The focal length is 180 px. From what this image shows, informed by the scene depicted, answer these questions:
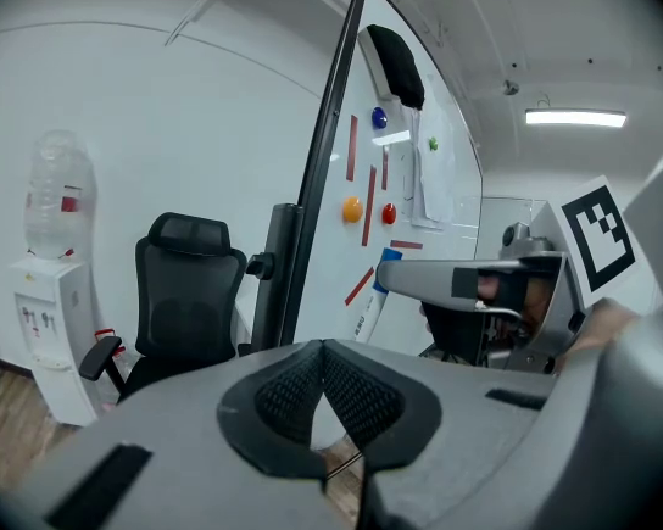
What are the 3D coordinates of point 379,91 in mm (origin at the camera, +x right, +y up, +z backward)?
(71, 237, -191)

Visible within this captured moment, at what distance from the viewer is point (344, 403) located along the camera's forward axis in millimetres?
87

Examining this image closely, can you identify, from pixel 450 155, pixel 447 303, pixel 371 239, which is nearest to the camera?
pixel 447 303

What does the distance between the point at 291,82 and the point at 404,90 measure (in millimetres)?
154

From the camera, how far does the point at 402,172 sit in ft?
0.866

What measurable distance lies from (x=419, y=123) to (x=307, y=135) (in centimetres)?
25.9

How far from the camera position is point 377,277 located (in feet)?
0.503

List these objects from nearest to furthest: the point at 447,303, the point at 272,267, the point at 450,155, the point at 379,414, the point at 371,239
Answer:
the point at 379,414 → the point at 447,303 → the point at 272,267 → the point at 371,239 → the point at 450,155

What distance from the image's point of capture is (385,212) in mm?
242

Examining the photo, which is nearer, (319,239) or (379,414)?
(379,414)

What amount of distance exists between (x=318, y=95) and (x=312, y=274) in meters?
0.193

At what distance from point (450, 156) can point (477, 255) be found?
882 mm

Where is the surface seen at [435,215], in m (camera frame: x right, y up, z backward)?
(0.230, 0.107, -0.370)

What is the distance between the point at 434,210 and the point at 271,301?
374 millimetres

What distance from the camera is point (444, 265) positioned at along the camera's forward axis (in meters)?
0.111

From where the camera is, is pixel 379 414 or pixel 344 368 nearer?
pixel 379 414

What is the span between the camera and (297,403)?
8.0 centimetres

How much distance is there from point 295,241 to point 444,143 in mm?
464

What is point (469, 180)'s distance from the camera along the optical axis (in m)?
0.640

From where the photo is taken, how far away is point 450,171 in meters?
0.399

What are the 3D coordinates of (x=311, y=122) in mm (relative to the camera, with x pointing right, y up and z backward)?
(-19, 145, -155)

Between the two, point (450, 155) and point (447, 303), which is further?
point (450, 155)

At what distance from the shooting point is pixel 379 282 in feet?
0.495
